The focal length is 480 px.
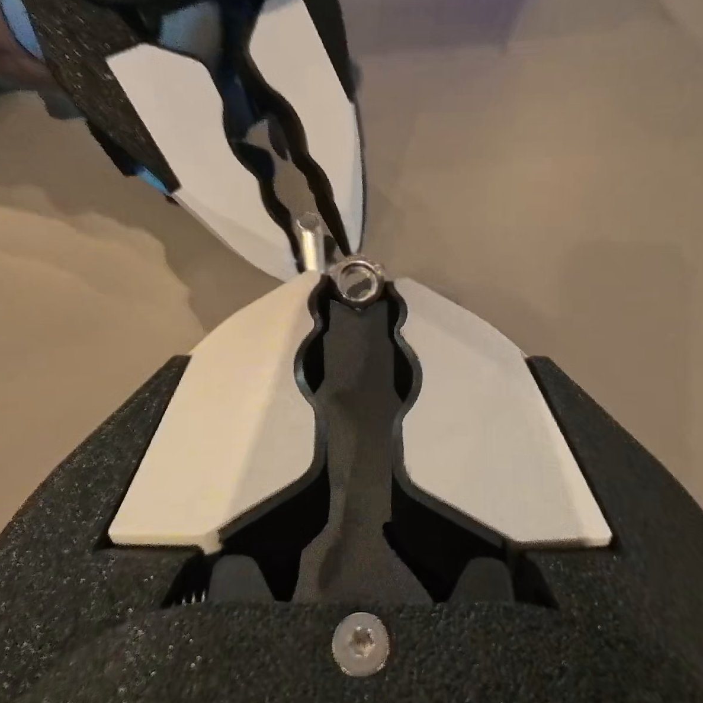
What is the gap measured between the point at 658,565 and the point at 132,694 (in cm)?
6.0

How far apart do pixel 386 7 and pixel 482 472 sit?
11.28 inches

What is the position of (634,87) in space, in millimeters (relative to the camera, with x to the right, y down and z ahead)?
(153, -144, 243)

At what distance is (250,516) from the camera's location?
67mm

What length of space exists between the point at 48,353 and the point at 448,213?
6.81 inches

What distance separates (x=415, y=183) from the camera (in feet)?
0.712

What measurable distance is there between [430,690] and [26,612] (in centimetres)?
4.6

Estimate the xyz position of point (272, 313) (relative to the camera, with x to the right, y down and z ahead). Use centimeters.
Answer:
(-1.8, -0.9, 10.7)

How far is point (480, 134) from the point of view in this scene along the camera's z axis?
9.00 inches

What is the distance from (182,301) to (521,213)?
0.505 ft

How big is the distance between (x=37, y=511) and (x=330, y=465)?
0.368ft

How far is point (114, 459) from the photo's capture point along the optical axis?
7.5 cm

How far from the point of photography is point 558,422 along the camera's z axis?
3.14 inches

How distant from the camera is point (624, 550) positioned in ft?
0.205

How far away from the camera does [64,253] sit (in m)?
0.198

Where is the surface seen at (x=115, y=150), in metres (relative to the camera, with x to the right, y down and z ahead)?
(-0.096, -0.083, 0.189)

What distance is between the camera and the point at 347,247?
186 millimetres

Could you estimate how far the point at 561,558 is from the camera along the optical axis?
62mm
